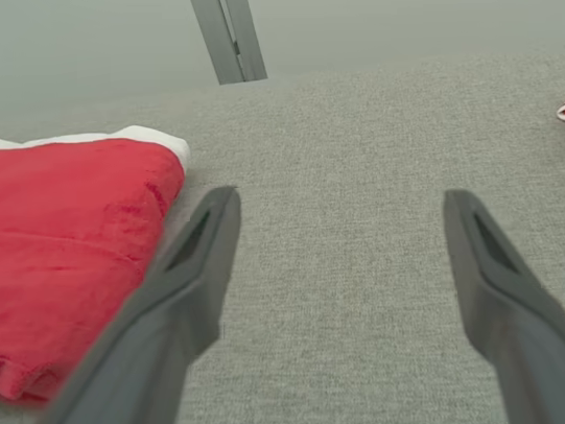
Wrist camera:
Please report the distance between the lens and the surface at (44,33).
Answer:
About 76 cm.
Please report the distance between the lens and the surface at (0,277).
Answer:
About 22 cm.
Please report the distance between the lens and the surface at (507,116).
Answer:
About 31 cm.
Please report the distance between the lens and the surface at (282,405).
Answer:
About 20 cm.
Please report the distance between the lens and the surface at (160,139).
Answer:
About 30 cm.
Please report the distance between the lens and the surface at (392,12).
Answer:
About 68 cm.
